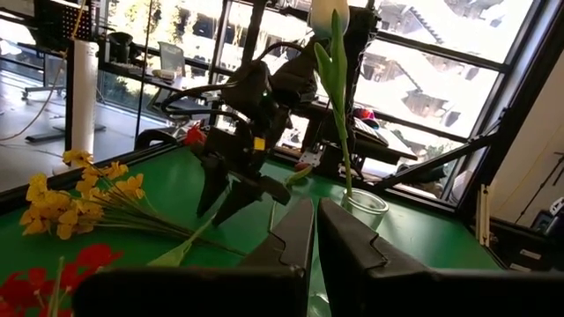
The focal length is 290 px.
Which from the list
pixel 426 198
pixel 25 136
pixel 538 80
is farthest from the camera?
pixel 25 136

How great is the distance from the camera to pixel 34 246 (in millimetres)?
307

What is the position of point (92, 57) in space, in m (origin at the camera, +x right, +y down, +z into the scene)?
(-1.319, -0.714, 1.935)

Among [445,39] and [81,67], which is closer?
[81,67]

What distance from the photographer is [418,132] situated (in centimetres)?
347.2

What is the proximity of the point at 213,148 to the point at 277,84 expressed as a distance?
5.39 inches

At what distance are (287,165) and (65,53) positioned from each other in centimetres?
218.6

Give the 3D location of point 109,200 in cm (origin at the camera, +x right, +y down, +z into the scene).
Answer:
(-23.7, 5.2, 38.3)

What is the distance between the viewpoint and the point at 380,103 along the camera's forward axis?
342.8cm

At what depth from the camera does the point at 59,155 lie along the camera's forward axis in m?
2.404

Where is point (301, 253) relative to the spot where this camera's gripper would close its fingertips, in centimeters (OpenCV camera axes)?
(-0.6, 0.2, -4.5)

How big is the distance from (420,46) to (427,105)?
68.5cm

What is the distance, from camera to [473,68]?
3.263 metres

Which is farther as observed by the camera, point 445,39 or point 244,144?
point 445,39

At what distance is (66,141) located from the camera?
2148 millimetres

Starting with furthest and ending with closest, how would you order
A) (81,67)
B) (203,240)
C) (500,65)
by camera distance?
(500,65) > (81,67) > (203,240)

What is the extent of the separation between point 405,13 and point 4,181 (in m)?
3.904

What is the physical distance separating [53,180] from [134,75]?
2.059 m

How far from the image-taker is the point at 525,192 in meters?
2.851

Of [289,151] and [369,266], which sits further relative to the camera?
[289,151]

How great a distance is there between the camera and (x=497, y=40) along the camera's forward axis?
10.224ft

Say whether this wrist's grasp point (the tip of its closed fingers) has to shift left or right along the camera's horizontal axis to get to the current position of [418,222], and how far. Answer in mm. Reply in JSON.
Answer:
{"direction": "right", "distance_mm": 301}

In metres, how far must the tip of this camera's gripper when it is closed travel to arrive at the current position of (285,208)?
0.443

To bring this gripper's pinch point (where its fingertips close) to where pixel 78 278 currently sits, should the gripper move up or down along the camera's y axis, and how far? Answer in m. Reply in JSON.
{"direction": "down", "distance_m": 0.099}

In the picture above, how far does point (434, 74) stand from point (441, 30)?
0.475m

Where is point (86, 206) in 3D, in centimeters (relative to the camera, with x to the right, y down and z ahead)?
(-24.6, 5.6, 35.2)

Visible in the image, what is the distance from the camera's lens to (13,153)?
223.8 centimetres
